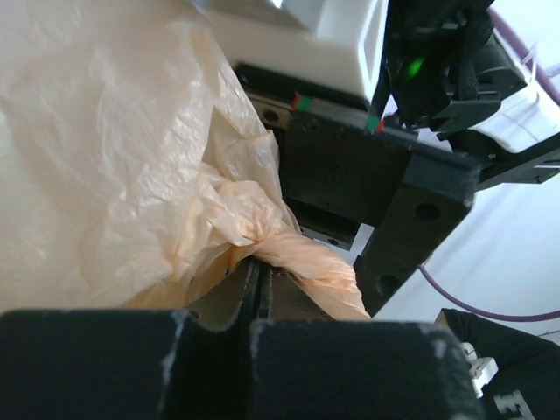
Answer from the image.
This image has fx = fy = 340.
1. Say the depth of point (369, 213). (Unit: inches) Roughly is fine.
Estimated at 5 inches.
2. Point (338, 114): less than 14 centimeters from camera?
yes
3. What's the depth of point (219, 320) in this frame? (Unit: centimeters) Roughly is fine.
Roughly 7 centimeters.
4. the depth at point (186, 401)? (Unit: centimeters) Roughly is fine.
The depth is 4 centimeters.
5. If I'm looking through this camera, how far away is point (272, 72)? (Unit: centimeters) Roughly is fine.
Point (272, 72) sits about 11 centimeters away.
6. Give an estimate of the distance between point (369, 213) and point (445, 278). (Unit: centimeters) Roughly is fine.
It's about 139 centimeters.
